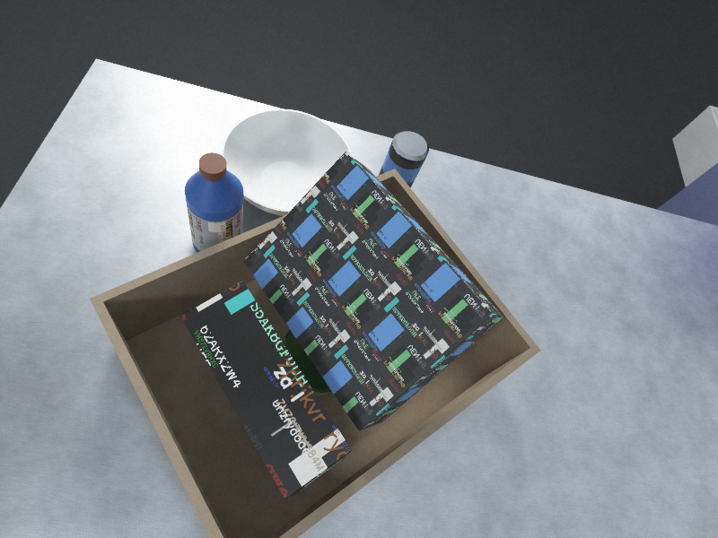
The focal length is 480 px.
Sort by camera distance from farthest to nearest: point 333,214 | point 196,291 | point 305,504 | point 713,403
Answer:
point 713,403 > point 196,291 > point 305,504 > point 333,214

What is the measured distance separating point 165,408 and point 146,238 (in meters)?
0.236

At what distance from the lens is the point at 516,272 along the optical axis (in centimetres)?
77.0

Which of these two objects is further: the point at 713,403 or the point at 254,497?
the point at 713,403

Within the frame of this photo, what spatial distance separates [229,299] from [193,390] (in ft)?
0.529

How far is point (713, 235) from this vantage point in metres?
0.915

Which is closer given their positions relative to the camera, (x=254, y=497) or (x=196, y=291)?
(x=254, y=497)

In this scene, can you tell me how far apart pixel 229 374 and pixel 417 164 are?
1.260 feet

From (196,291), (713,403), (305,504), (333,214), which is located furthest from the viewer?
(713,403)

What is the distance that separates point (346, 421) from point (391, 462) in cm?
13.3

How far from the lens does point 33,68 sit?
1583 mm

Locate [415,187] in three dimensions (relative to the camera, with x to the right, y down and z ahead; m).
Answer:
(0.096, -0.137, 0.807)

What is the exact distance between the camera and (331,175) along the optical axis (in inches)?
20.20

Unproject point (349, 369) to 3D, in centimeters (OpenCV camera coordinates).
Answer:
(-0.9, 10.0, 47.4)

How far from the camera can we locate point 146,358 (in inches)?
22.86

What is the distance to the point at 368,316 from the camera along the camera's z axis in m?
0.473

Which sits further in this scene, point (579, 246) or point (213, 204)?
point (579, 246)

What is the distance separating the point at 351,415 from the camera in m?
0.467

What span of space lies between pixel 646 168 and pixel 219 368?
7.059ft

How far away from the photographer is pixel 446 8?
7.458ft

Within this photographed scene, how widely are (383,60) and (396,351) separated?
1.806 meters

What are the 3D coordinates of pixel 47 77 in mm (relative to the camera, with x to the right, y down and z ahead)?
(-1025, -630, 1578)

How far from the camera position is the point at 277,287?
52.5cm
